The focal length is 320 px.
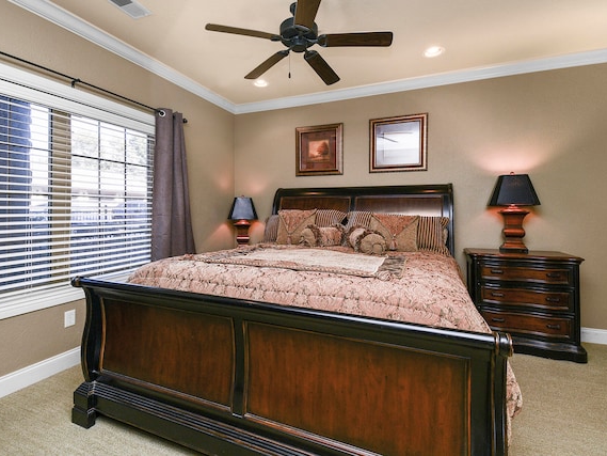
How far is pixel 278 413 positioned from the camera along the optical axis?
57.5 inches

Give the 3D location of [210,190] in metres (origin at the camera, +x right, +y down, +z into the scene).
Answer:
(-1.23, -0.49, 4.21)

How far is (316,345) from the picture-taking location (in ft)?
4.59

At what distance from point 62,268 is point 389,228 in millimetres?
2880

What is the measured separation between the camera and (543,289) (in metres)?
2.88

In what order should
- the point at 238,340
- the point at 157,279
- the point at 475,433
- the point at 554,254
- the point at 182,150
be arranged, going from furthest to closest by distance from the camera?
the point at 182,150 > the point at 554,254 > the point at 157,279 > the point at 238,340 > the point at 475,433

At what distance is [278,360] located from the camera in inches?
58.3

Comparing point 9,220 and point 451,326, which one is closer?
point 451,326

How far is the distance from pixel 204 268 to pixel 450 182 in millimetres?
2961

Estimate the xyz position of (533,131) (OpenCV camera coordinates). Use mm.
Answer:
(2352, -982, 3349)

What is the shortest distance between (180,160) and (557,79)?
155 inches

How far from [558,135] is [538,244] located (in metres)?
1.10

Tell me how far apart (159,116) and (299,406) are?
3.04 metres

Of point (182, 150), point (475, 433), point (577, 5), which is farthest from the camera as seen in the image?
point (182, 150)

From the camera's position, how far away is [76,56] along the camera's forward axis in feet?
8.41

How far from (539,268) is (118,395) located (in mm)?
3360

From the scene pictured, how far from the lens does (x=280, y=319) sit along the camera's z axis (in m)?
1.43

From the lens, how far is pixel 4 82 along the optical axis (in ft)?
6.91

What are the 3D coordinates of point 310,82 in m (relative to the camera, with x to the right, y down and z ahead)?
(0.08, -1.72, 3.81)

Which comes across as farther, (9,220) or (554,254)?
(554,254)

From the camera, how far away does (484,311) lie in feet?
9.99

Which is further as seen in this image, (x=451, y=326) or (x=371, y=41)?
(x=371, y=41)

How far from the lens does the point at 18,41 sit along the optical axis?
219 centimetres
